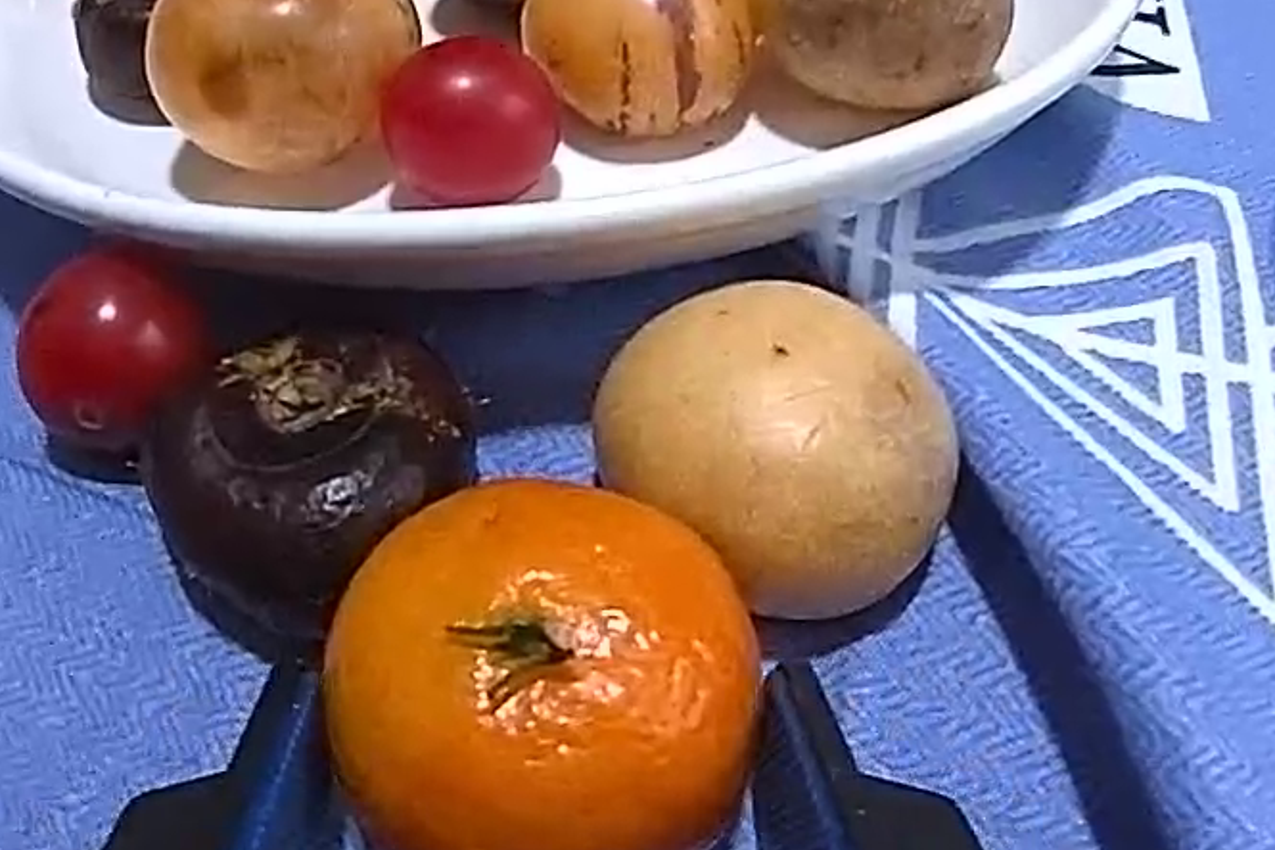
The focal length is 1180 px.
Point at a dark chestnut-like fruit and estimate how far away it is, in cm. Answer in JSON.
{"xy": [307, 467], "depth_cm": 13.7}
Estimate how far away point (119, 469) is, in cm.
16.6
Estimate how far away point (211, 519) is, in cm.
13.7
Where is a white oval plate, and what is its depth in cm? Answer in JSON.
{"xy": [6, 83], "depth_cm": 20.2}
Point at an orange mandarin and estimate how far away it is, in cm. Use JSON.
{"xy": [543, 691], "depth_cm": 10.1}
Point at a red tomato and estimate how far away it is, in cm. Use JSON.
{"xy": [112, 342], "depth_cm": 15.3}
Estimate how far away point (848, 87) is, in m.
0.179
